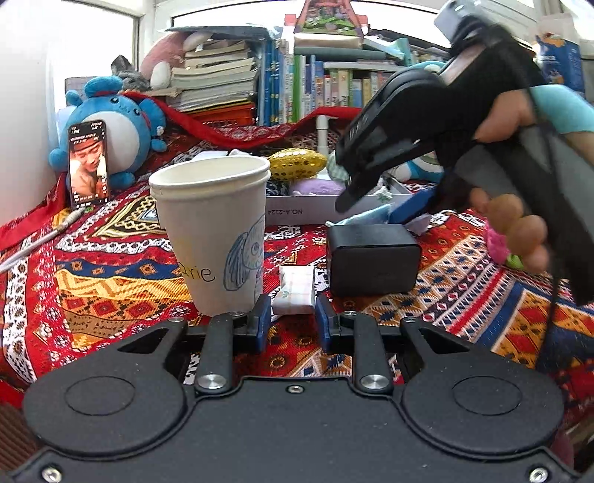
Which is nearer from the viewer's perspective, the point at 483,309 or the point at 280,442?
the point at 280,442

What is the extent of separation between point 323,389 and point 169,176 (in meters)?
0.160

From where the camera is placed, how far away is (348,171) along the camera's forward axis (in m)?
0.183

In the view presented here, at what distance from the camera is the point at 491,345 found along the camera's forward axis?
5.31 inches

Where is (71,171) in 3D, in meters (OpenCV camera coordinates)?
(-0.392, -0.110, 0.358)

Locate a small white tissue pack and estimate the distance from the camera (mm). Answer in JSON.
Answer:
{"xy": [294, 290], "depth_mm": 158}

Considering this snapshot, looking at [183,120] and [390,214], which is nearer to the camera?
[390,214]

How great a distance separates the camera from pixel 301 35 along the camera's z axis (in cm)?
53.1

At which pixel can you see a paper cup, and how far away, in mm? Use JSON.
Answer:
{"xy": [213, 230], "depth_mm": 145}

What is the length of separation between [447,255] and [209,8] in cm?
93.8

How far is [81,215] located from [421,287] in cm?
47.4

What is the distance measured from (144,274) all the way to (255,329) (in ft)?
0.543

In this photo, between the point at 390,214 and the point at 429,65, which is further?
the point at 429,65

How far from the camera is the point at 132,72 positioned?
53.6cm

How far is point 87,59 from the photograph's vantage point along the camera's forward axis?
0.436 meters

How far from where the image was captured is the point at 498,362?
0.056m

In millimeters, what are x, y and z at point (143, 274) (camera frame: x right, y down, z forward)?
(-133, 36, 216)

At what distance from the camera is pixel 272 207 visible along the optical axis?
29.1cm

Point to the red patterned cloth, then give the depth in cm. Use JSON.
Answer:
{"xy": [111, 282], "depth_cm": 20.1}

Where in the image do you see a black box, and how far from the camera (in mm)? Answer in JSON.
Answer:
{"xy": [373, 258], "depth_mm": 183}

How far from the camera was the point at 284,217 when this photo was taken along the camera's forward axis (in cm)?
29.7
